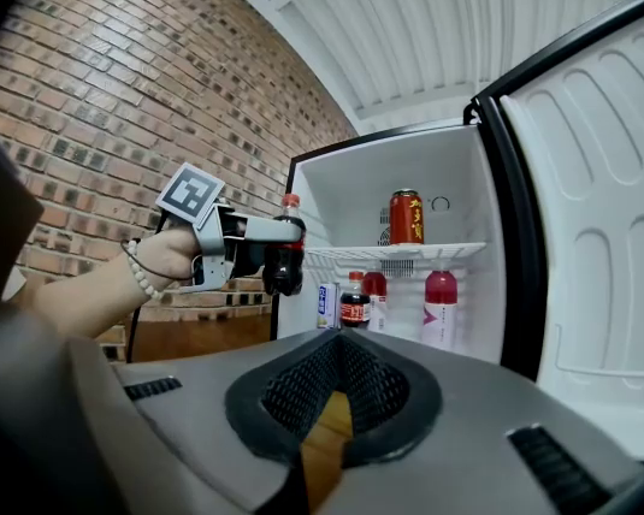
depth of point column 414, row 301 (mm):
395
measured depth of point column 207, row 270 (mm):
212
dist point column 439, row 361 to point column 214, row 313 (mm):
756
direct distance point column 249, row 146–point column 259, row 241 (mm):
716
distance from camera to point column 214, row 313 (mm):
644
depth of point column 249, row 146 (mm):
711
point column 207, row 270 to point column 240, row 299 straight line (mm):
574
